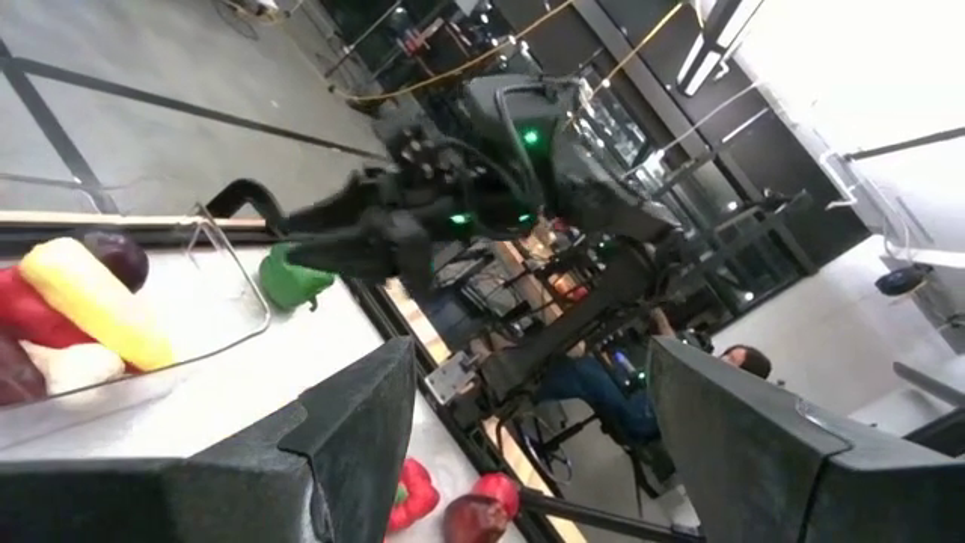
> How far should you strafe to line up with the pepper at pixel x=35, y=323?
312 mm to the left
> How much approach distance remains between the fingertips and the pepper at pixel x=35, y=323?
~194 mm
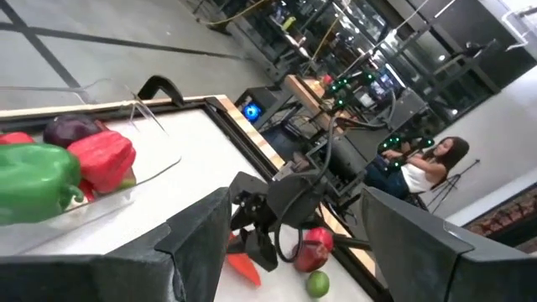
> How far should you strafe to line up with the green pepper at pixel x=39, y=167?
226 mm to the left
> How much approach distance remains between the fingertips and the green pepper at pixel x=39, y=167?
~133 mm
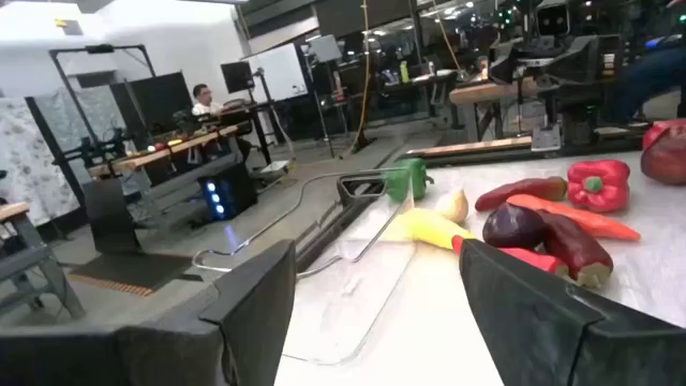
> How far should you strafe to line up with the orange-red carrot at pixel x=596, y=224?
276 mm to the right
> How much approach distance remains between the fingertips and the orange-red carrot at pixel x=596, y=224?
~265 mm
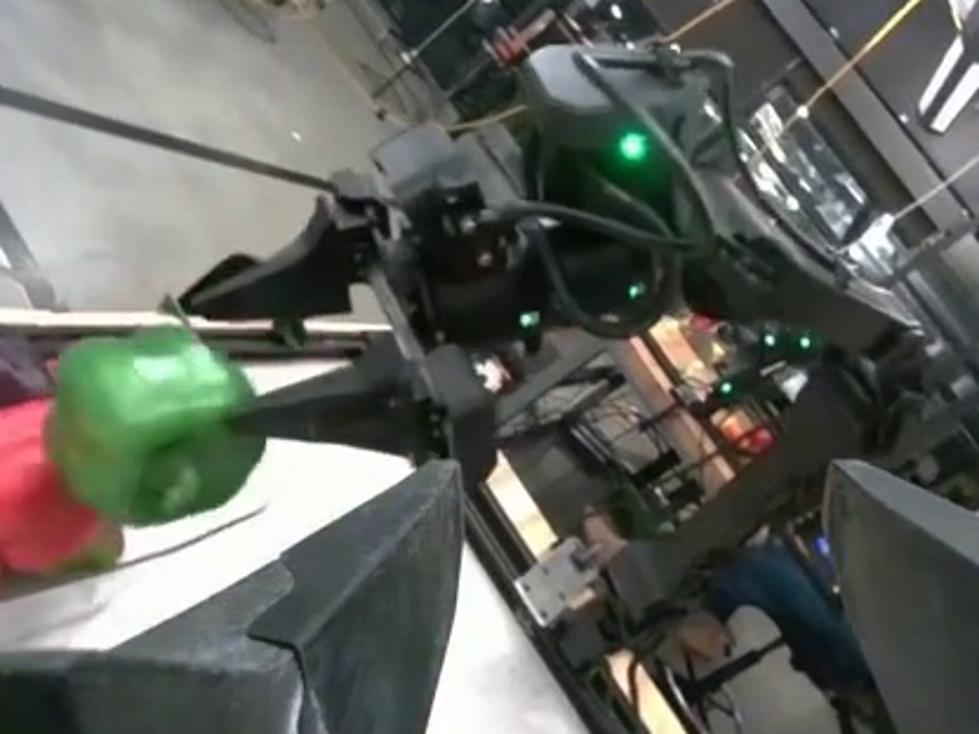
> How far should you strafe to line up with the green pepper at pixel x=151, y=457?
173 mm to the left
> How much approach distance remains between the fingertips and the green pepper at pixel x=151, y=457?
~164 mm
